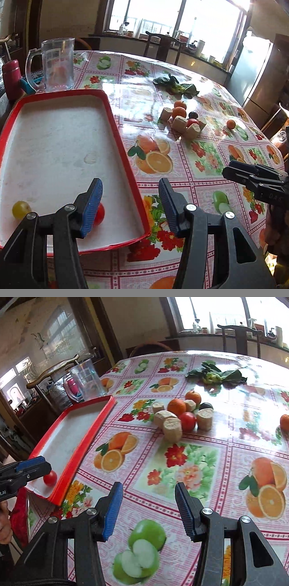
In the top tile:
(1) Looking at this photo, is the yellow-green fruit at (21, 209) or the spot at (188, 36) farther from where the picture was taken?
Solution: It would be the spot at (188, 36).
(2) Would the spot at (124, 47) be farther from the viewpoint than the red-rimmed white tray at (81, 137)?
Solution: Yep
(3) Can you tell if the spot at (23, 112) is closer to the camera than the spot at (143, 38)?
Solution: Yep
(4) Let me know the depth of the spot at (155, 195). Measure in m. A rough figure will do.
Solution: About 0.18 meters.
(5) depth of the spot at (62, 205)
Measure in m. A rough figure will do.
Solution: That's 0.13 meters.
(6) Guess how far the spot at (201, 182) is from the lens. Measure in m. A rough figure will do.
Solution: It's about 0.22 meters away.
